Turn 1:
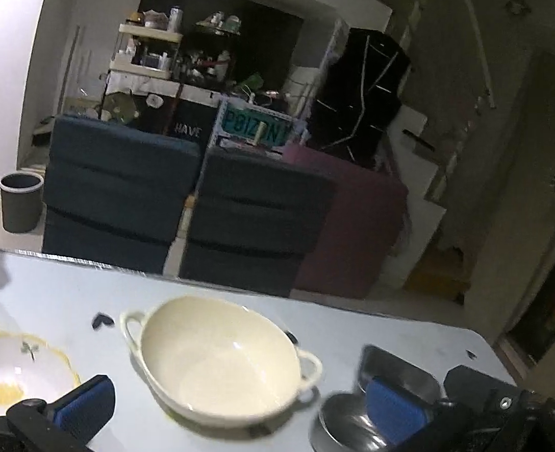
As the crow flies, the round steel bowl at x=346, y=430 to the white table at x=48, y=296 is 41 cm.
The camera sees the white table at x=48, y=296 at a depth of 42 cm.
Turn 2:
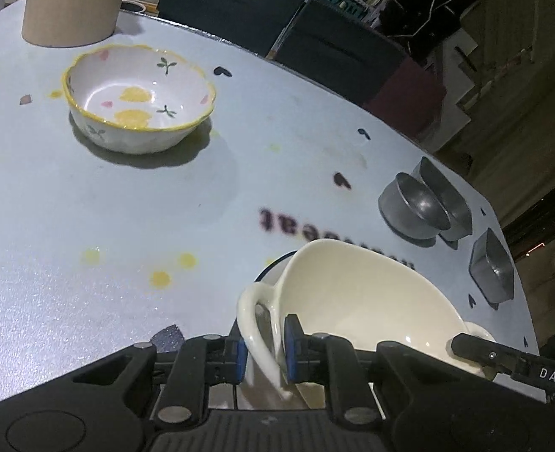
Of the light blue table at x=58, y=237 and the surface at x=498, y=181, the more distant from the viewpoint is the surface at x=498, y=181.
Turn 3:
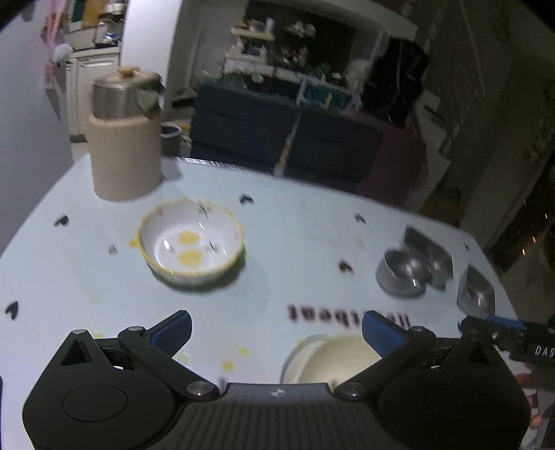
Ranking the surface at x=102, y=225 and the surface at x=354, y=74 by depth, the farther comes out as the surface at x=354, y=74.
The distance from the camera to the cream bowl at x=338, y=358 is 28 cm.
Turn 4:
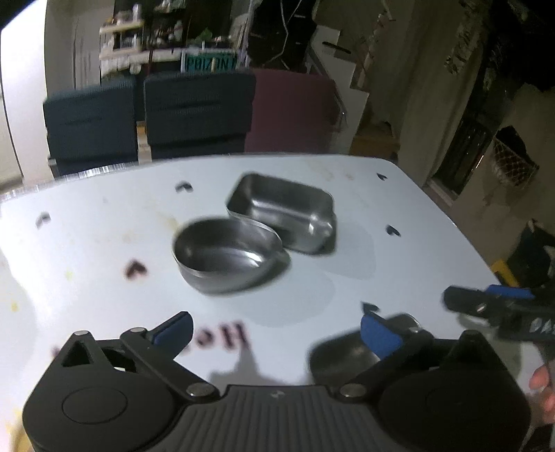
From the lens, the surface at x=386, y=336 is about 11 cm away.
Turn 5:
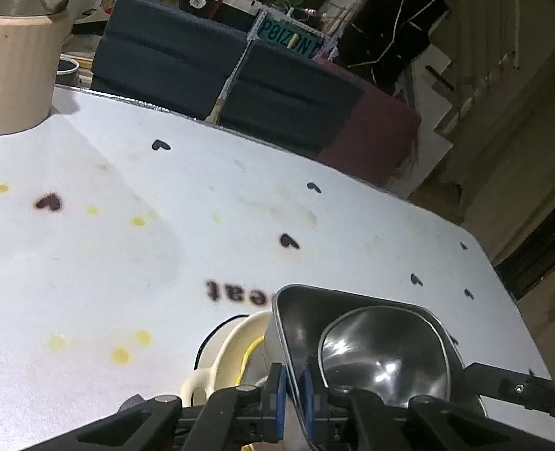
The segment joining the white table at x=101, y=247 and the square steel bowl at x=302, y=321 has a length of 22 cm.
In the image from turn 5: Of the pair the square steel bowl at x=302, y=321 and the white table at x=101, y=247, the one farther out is the white table.
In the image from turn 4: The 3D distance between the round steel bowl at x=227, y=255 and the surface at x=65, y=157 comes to 84 cm.
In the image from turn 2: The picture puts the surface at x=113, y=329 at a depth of 18 cm.
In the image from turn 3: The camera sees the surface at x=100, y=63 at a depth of 128 cm.
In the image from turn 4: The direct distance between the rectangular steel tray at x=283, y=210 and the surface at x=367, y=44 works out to 214 cm.
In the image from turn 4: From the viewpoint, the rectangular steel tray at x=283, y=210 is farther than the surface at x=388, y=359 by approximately 32 cm.
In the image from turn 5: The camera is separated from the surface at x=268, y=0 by 184 cm.
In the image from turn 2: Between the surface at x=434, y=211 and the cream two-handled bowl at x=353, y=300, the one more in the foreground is the cream two-handled bowl at x=353, y=300.
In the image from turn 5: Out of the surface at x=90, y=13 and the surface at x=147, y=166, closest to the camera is the surface at x=147, y=166.
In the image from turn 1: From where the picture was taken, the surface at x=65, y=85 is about 197 cm away.
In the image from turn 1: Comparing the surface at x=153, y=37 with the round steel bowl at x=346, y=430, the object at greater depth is the surface at x=153, y=37.
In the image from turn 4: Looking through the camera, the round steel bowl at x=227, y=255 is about 31 cm away.
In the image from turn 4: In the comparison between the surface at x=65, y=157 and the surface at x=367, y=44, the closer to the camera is the surface at x=65, y=157.
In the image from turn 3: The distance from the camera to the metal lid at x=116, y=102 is 29 cm.
